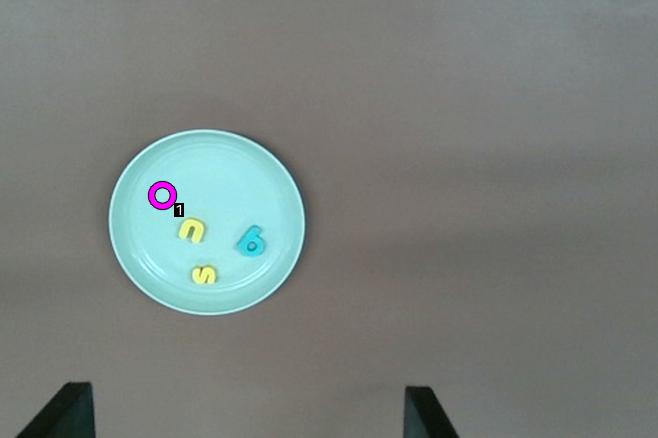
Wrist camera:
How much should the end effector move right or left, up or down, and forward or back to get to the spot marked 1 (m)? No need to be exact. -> Head 0.12 m left, 0.02 m up and 0.39 m forward.
